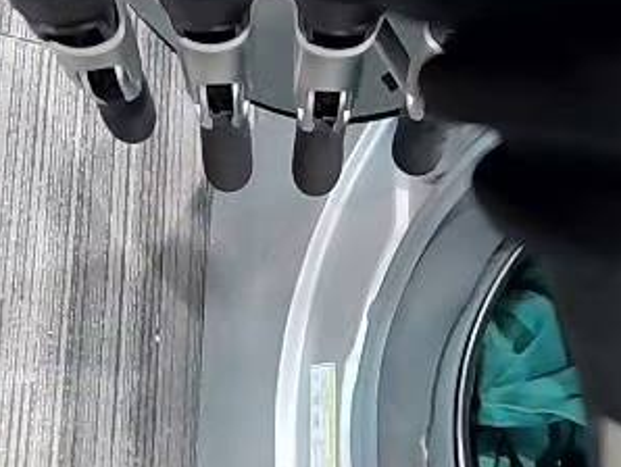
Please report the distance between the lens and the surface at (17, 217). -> 572 mm
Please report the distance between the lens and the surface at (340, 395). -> 399 mm
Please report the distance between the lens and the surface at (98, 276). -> 595 mm
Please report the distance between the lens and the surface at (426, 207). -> 364 mm
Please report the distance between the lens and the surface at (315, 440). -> 413 mm
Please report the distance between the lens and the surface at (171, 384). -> 604 mm
